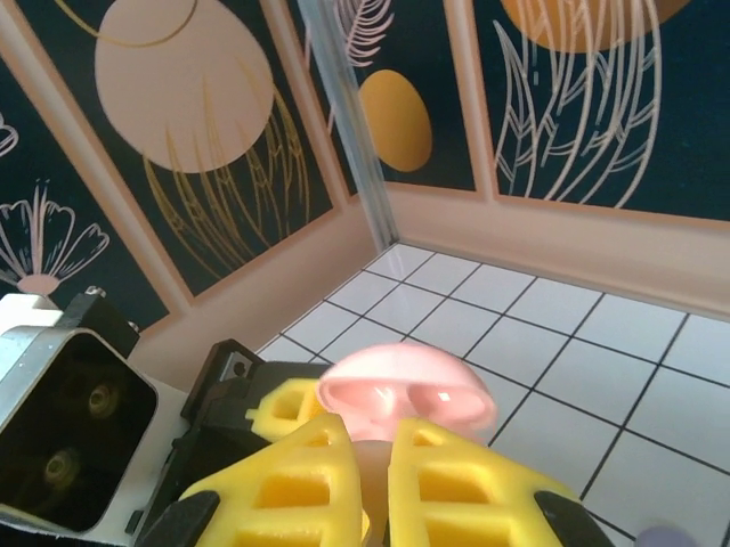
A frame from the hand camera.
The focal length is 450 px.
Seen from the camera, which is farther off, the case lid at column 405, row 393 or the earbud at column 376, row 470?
the case lid
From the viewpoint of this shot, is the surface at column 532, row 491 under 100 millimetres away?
yes
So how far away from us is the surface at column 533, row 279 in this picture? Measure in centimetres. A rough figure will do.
around 69 centimetres
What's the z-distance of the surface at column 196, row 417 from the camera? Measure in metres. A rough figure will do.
around 0.17 metres
